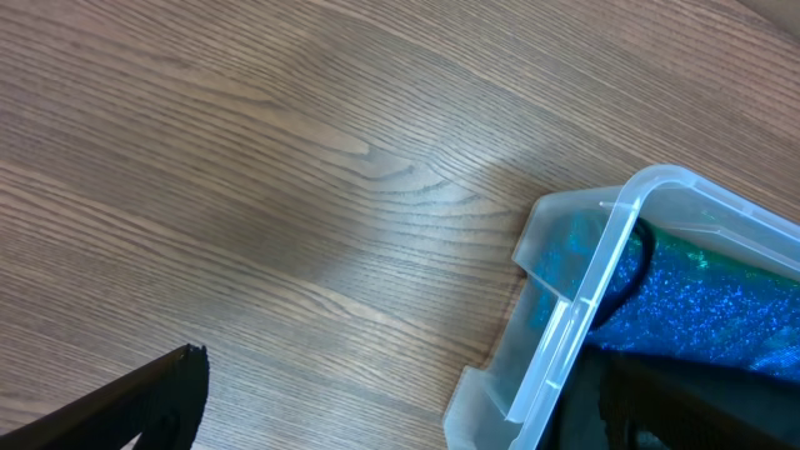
<question>The container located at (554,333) — how far ahead of the fingertips along the approach axis? In centimeters, please.</question>
<answer>Around 11.2 cm.</answer>
<question>How far left or right should I steer the arm to line up with the container? In centimeters, please.</question>
<answer>8.8 cm to the right.</answer>
